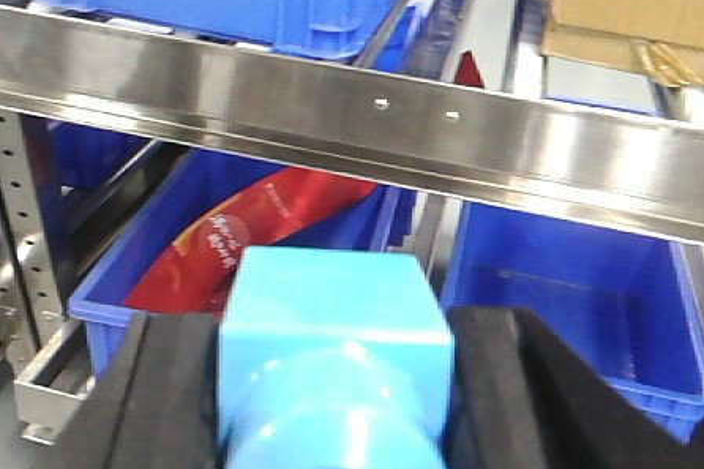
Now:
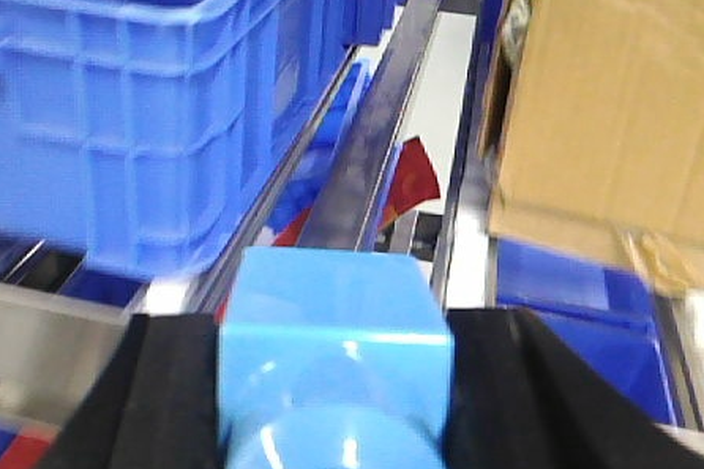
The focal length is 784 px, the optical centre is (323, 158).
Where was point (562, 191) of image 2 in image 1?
[597, 14]
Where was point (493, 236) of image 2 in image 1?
[545, 55]
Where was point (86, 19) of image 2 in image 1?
out of view
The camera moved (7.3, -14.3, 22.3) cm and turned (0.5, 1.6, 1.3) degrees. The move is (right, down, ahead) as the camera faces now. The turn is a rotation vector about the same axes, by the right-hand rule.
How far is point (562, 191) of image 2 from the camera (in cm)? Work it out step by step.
Same point in image 1: (597, 14)
Lens distortion: small
Corrected for the turn = (597, 14) rotated by (-0.5, -1.6, -1.3) degrees = (569, 16)
Disparity in y = 16 - 191 = -175 px
Pixels from centre = 16 - 158 = -142 px
Depth = (focal length · move down - pixels from centre · move ahead) / disparity = (784 · (-14.3) - (-142) · 22.3) / (-175) = (-11211.2 - (-3166.6)) / (-175) = -8044.6 / (-175) = 46.0 cm
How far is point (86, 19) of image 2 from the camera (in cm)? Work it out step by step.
Same point in image 1: out of view, so can't triangulate
Depth ≈ 37.6 cm
